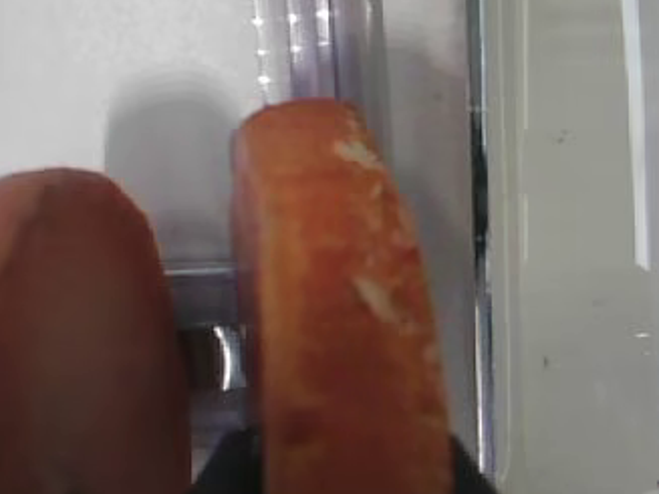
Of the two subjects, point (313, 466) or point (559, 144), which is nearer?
point (313, 466)

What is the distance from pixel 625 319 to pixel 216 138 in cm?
8.3

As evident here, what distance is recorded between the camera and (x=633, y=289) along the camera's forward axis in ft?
0.599

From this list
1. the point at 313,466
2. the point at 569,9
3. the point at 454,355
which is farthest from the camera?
the point at 454,355

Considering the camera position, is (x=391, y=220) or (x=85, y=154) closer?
(x=391, y=220)

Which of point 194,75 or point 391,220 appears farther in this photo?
point 194,75

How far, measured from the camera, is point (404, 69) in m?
0.171

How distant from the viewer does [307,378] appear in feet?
0.289

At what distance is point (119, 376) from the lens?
141 mm

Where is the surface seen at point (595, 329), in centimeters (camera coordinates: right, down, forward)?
(5.0, 1.6, 18.5)

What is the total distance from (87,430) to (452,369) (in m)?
0.083

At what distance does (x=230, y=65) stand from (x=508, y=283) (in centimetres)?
6.4

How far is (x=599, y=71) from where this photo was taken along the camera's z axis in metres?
0.170

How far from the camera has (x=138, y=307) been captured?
0.501ft

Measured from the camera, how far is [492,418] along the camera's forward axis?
0.626 ft

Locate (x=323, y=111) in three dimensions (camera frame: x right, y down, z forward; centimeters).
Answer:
(-0.1, -1.5, 11.2)

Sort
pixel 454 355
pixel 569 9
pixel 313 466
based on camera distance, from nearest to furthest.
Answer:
1. pixel 313 466
2. pixel 569 9
3. pixel 454 355

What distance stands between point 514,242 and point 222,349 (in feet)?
0.192

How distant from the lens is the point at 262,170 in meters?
0.103

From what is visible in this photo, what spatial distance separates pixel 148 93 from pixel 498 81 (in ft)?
0.202

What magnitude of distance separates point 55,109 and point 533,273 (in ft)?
0.299

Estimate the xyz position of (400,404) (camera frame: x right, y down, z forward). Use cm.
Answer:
(0.6, 1.4, 8.9)

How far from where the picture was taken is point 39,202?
0.122 meters
